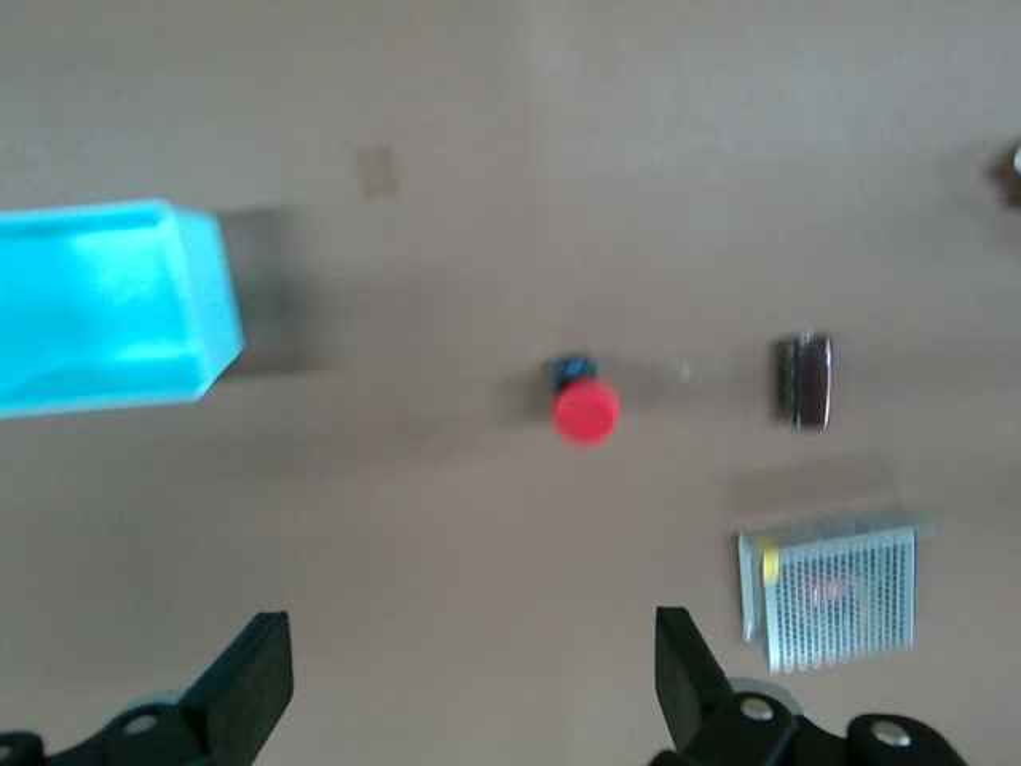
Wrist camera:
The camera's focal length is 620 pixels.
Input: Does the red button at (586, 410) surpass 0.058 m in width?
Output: no
